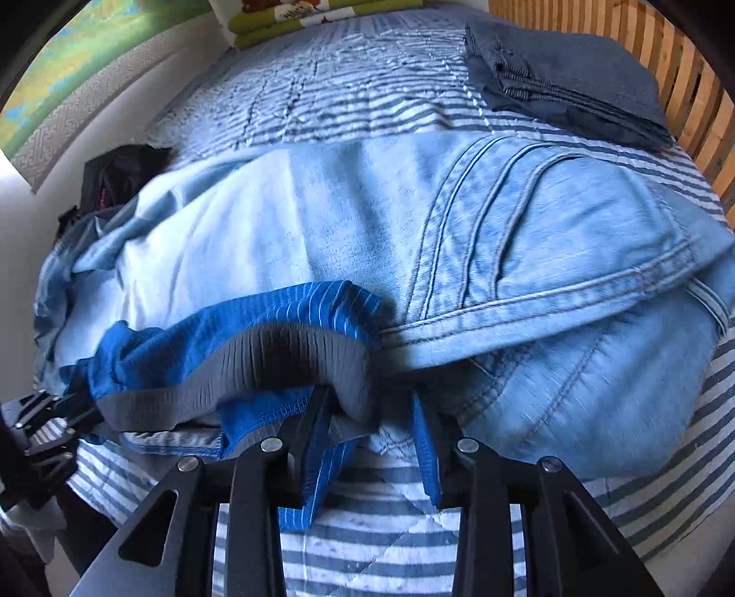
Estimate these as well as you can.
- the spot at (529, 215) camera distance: 10.1 cm
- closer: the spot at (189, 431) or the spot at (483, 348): the spot at (483, 348)
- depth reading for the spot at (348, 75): 30.3 cm
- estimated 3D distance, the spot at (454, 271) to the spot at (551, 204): 5.4 cm
